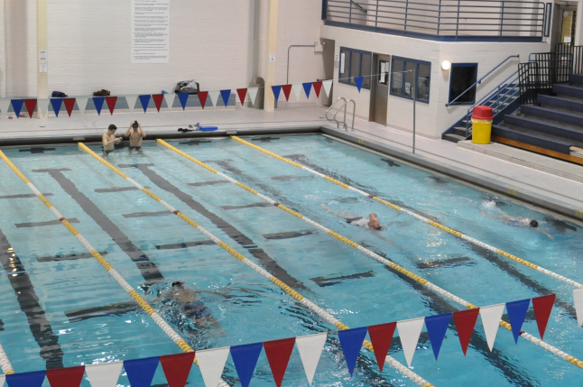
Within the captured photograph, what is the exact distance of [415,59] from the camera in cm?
2147

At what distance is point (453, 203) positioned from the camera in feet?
51.9

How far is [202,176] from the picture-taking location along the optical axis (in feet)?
56.8

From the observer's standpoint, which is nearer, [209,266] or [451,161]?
[209,266]

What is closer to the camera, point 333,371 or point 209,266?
point 333,371

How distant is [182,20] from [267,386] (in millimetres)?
16623

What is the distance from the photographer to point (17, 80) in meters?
22.0

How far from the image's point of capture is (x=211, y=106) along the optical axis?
24.6m

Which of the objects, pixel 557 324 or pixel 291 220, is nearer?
pixel 557 324

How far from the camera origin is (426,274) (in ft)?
39.3

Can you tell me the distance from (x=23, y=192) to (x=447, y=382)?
943 cm

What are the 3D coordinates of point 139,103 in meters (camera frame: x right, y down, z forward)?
(-4.05, -2.41, 23.41)

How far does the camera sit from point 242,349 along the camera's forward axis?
21.8 feet

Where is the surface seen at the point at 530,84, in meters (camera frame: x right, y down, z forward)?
(5.84, -2.67, 21.24)

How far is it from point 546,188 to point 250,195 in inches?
218

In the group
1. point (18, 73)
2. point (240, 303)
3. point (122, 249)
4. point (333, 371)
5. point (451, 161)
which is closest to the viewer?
point (333, 371)

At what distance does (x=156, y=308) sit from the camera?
10546 mm

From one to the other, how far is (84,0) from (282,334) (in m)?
15.0

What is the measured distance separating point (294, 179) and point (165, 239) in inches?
181

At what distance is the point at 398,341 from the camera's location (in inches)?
402

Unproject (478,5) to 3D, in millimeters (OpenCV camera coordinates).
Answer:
(5105, -5116, 23645)

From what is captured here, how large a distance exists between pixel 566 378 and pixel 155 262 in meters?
5.79

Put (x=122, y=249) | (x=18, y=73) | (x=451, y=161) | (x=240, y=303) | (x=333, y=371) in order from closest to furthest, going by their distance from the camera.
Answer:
(x=333, y=371) → (x=240, y=303) → (x=122, y=249) → (x=451, y=161) → (x=18, y=73)
